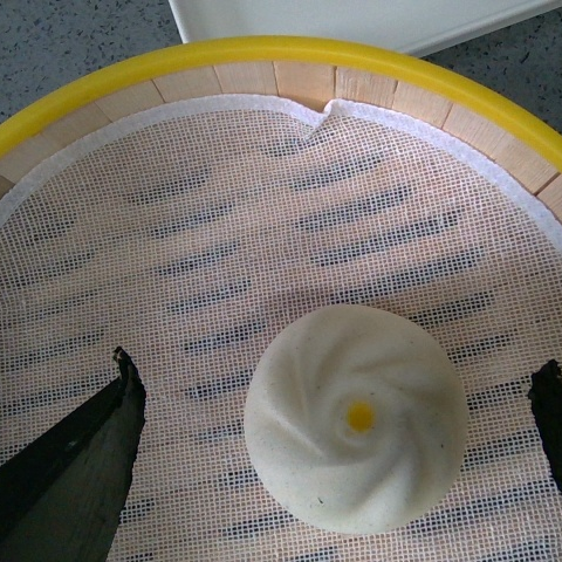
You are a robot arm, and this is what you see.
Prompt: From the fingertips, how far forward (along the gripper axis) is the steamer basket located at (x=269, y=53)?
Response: Approximately 0.063m

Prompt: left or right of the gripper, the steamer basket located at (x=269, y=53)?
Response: Left

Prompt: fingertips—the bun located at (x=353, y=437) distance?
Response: Approximately 0.013m

